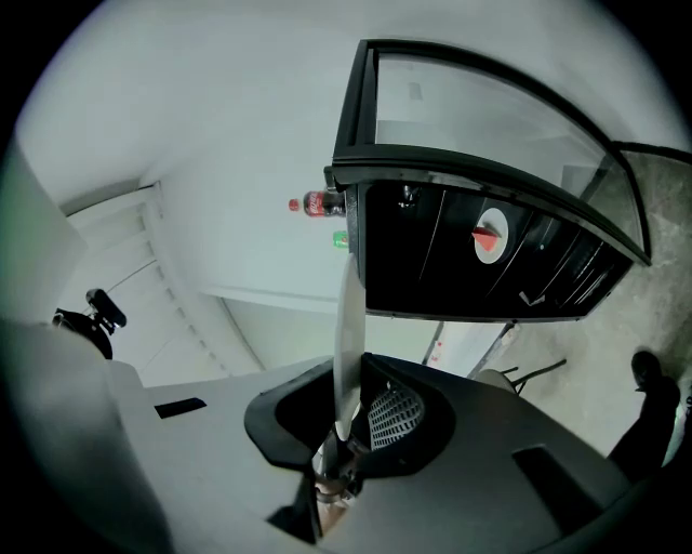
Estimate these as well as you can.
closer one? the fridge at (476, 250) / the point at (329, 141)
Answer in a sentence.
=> In the depth comparison of the fridge at (476, 250) and the point at (329, 141), the closer one is the fridge at (476, 250).
